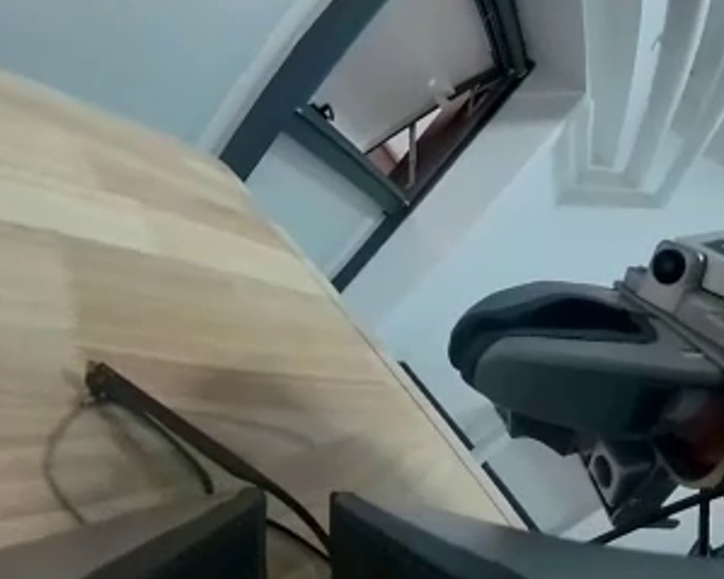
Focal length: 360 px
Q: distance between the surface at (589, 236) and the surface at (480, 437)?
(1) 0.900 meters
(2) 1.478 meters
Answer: (2) 1.478 meters
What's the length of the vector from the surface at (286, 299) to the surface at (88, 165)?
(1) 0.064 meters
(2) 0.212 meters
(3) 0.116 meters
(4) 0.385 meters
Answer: (2) 0.212 meters
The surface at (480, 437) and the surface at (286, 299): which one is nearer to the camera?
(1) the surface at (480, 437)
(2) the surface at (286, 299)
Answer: (2) the surface at (286, 299)
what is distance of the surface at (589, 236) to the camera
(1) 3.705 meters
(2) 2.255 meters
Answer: (2) 2.255 meters
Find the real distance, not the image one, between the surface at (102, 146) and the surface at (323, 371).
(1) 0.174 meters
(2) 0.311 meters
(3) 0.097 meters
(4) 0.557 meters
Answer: (2) 0.311 meters
